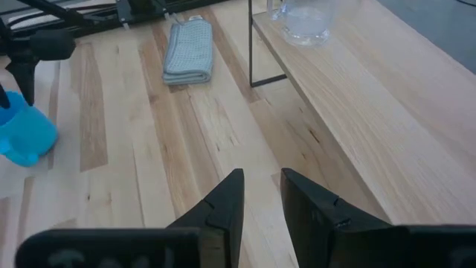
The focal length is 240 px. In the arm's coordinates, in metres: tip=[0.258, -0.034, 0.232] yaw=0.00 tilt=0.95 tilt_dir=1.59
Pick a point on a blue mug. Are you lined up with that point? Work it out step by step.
Blue mug: pixel (28, 132)
Spot straight below the gripper: (252, 256)
Error right in the image ~ -0.352 m
Error up in the image ~ 0.170 m
Image right, in the arm's axes = (cos(yaw), sin(yaw)) = (cos(0.00), sin(0.00)) = (1.000, 0.000)
Image up, in the arm's axes = (-sin(yaw), cos(yaw)) = (0.000, 1.000)
Move = error right * image right + error up * image up = -0.352 * (1.000, 0.000) + 0.170 * (0.000, 1.000) = (-0.352, 0.170) m
Goal = tip + move = (0.258, -0.034) + (-0.352, 0.170) = (-0.094, 0.136) m
Length of the move = sqrt((-0.352)**2 + 0.170**2) = 0.391 m
Lined up (within 0.02 m)? 0.391 >= 0.02, so no
